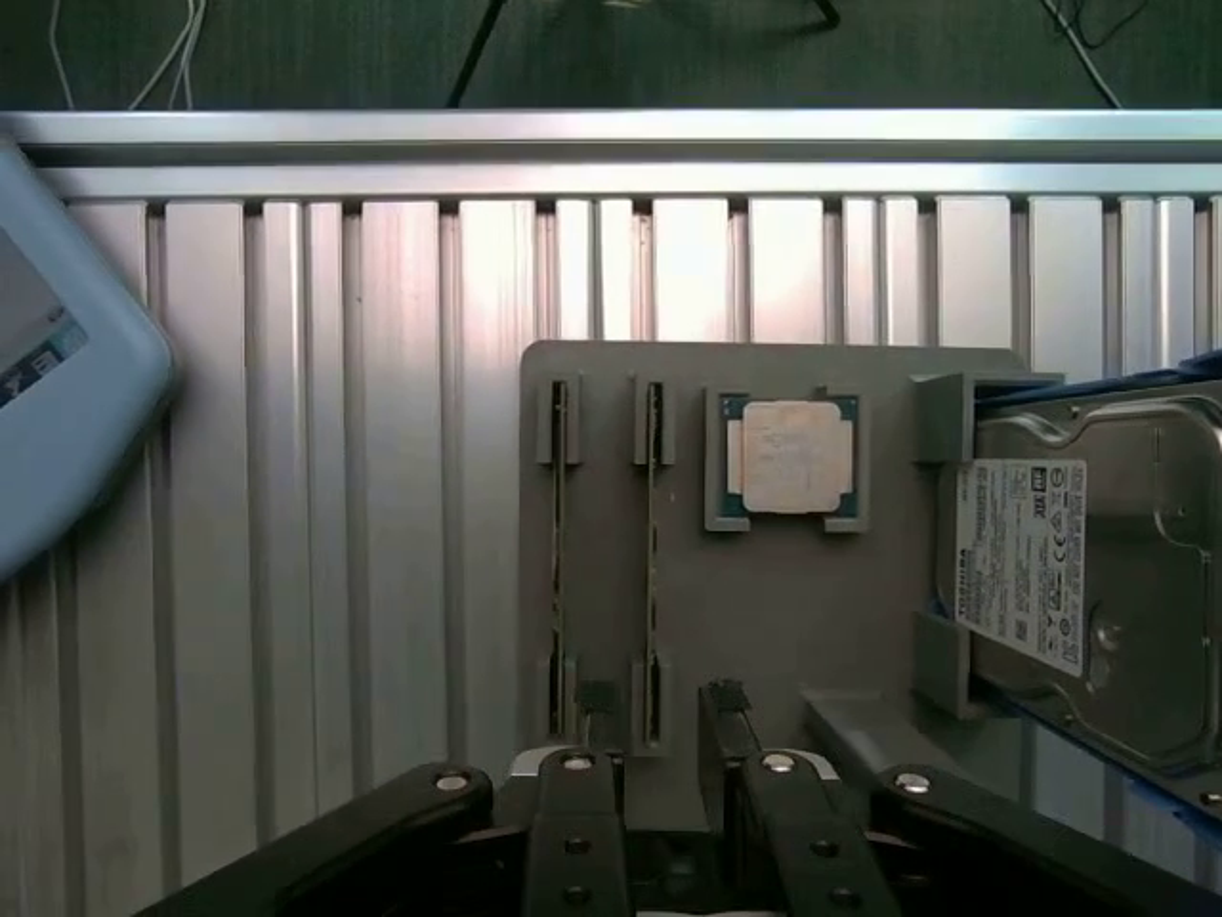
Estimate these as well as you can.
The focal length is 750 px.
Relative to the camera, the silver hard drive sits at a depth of 0.187 meters.
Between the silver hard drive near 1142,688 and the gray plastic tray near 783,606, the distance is 0.132 meters.
